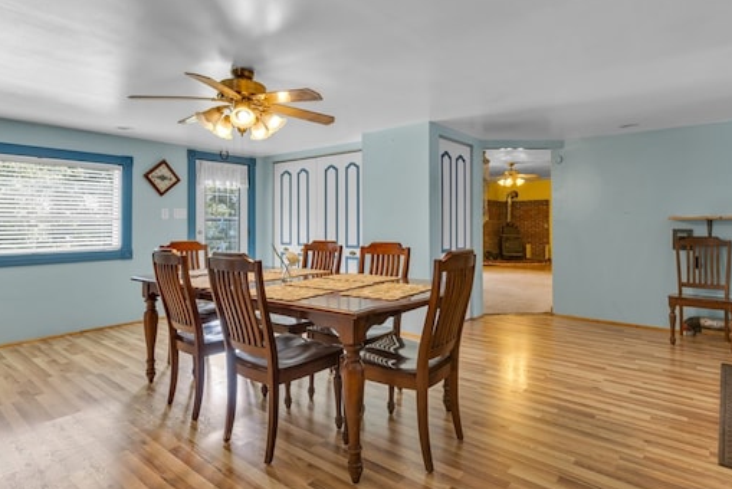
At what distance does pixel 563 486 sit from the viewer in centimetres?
196

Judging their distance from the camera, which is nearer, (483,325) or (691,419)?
(691,419)

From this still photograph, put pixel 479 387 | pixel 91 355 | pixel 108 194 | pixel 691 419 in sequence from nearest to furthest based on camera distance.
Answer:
pixel 691 419 → pixel 479 387 → pixel 91 355 → pixel 108 194

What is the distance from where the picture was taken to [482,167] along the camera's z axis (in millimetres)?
5497

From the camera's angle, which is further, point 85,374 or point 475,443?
point 85,374

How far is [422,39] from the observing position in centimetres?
242

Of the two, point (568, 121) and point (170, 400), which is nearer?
point (170, 400)

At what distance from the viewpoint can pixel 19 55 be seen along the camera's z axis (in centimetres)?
256

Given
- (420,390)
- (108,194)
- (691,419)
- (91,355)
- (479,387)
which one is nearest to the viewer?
(420,390)

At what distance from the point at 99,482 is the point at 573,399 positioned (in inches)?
106

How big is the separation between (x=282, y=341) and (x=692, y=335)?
4215 mm

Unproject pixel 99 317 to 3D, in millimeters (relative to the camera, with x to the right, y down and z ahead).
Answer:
(-2932, 795, 4830)

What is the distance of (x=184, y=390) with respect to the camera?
3.08m

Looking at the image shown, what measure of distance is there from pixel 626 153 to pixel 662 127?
425mm

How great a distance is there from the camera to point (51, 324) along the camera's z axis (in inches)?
176

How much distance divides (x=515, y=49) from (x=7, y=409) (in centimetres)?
380

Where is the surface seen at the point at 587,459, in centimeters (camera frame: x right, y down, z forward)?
(107, 103, 218)

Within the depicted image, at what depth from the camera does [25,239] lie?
14.1 feet

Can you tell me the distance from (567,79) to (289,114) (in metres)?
1.98

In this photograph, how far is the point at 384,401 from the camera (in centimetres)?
290

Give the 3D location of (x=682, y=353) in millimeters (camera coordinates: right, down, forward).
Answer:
(2755, 940, 3912)

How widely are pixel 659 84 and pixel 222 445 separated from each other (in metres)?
3.75

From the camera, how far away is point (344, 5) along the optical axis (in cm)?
201
